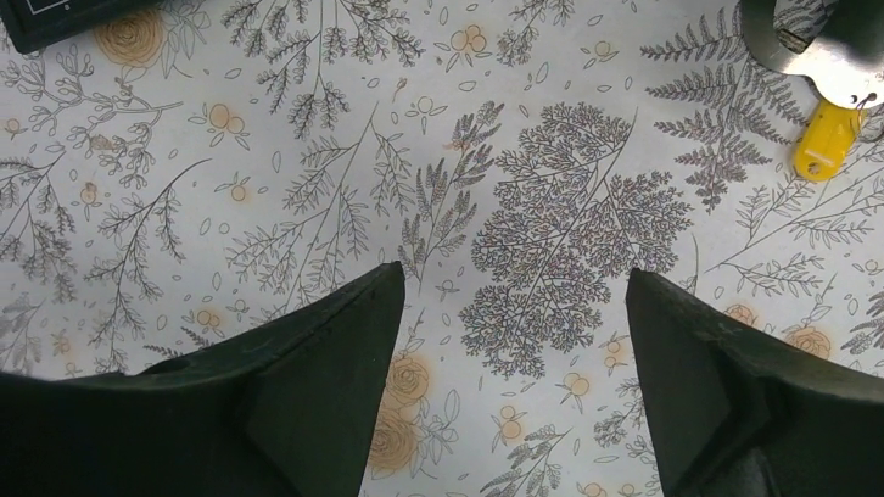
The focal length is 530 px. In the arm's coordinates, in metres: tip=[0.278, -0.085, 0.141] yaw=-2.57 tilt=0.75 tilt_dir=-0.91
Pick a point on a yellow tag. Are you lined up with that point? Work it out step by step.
Yellow tag: pixel (829, 135)
Going straight down, the gripper lands at: (534, 221)
Gap right in the picture ≈ 0.145 m
Gap up in the picture ≈ 0.046 m
Picture right, in the arm's axes = (cos(yaw), sin(yaw)) = (cos(-2.57), sin(-2.57)) = (-0.841, -0.541)
Picture up, in the arm's axes = (-sin(yaw), cos(yaw)) = (0.541, -0.841)
Move = gap right · picture right + gap up · picture up = 0.145 · (-0.841, -0.541) + 0.046 · (0.541, -0.841) = (-0.097, -0.117) m
Goal = tip + move = (0.278, -0.085) + (-0.097, -0.117) = (0.181, -0.202) m
Distance to move = √((-0.097)² + (-0.117)²) = 0.152 m
Lined up (within 0.02 m)? 0.152 ≥ 0.02, so no
